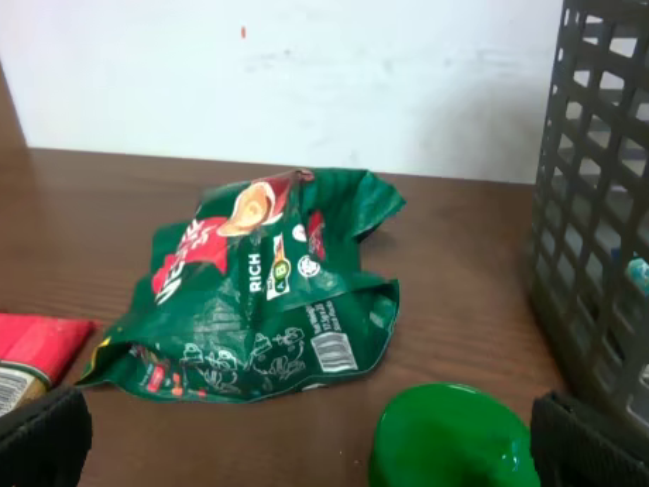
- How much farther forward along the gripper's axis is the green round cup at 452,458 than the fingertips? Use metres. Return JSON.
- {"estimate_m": 0.055}
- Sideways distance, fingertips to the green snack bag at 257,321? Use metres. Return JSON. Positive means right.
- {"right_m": -0.030}
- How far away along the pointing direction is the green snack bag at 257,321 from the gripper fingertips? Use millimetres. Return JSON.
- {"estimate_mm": 156}
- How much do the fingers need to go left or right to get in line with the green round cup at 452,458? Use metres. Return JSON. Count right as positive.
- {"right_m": 0.057}
